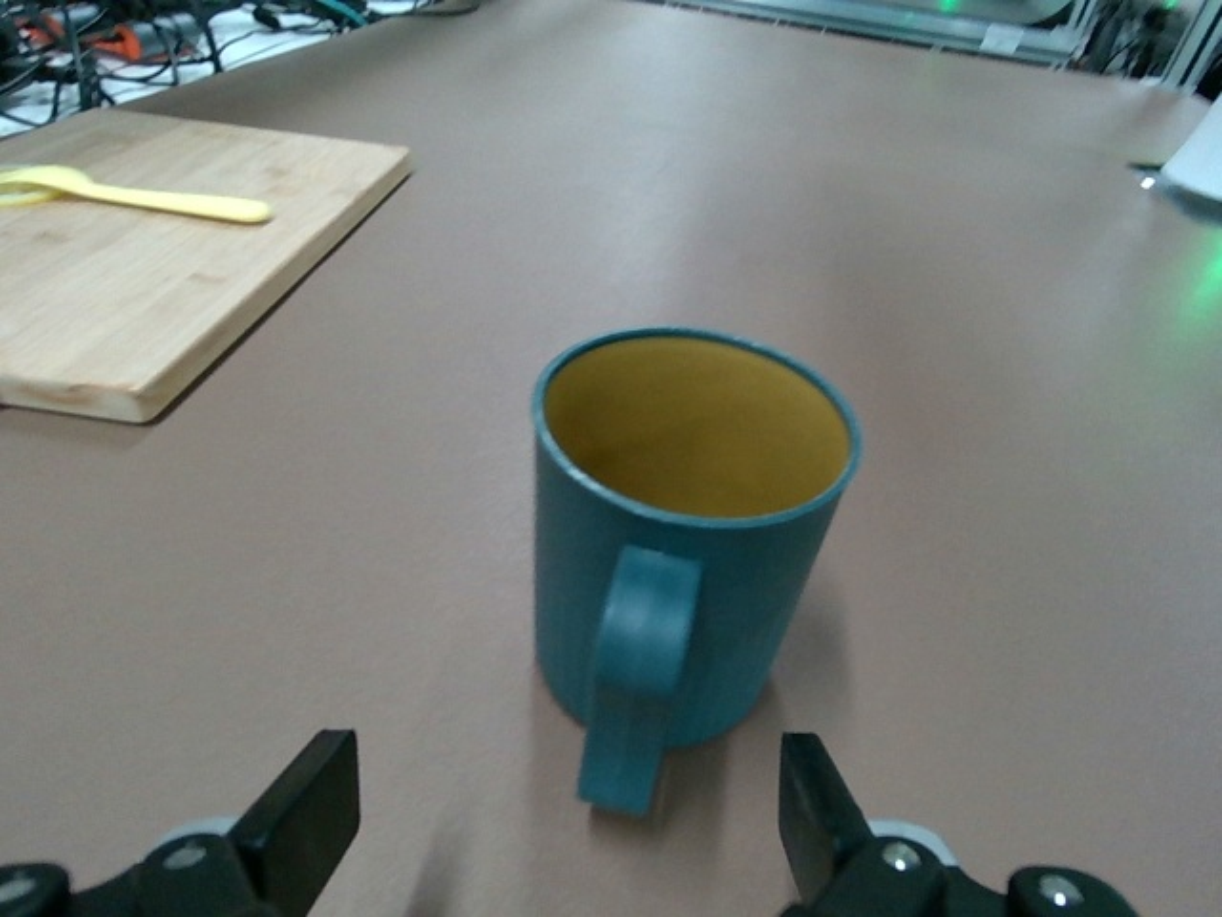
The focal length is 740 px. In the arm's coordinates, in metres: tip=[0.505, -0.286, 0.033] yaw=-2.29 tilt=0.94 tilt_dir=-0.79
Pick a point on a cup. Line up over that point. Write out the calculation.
Cup: at (688, 537)
Spot straight below the gripper: (570, 746)
Gap right in the image ≈ 0.021 m
Gap up in the image ≈ 0.021 m
Image right, in the arm's axes = (cos(yaw), sin(yaw)) = (cos(-2.29), sin(-2.29)) = (-0.659, -0.752)
Image up, in the arm's axes = (-sin(yaw), cos(yaw)) = (0.752, -0.659)
Move = gap right × image right + gap up × image up = 0.021 × (-0.659, -0.752) + 0.021 × (0.752, -0.659) = (0.002, -0.030) m
Target = tip + move = (0.505, -0.286) + (0.002, -0.030) = (0.507, -0.316) m
Distance to move = √(0.002² + (-0.030)²) = 0.030 m
Lined up already (within 0.02 m)? 0.030 ≥ 0.02, so no
